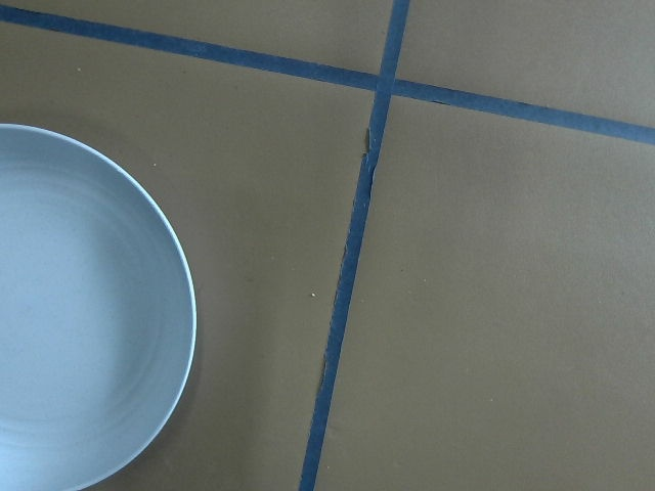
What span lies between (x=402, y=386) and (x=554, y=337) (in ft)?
0.34

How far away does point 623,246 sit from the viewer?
30.7 centimetres

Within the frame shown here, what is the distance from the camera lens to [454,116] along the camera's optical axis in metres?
0.30

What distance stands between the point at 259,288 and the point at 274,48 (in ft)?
0.50

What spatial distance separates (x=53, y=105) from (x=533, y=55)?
12.00 inches

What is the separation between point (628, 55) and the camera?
0.980ft

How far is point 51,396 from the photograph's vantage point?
0.997 feet

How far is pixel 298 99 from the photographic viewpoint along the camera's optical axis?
0.982 feet

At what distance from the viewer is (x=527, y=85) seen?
300 millimetres

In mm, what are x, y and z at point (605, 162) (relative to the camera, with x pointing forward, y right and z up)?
(303, 178, 53)

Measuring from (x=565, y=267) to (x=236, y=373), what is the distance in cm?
22.6

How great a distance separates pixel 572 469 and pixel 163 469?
27.5 cm

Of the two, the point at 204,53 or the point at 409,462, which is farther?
the point at 409,462

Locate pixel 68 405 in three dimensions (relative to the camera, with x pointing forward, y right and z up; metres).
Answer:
(0.304, -0.168, -0.104)

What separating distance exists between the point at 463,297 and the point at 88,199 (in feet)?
0.80

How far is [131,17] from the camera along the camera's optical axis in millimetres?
295

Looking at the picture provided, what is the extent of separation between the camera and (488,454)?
31.6cm

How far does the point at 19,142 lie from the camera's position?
27.8cm

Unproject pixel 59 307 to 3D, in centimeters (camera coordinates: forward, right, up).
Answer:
(30.1, -17.1, -4.0)
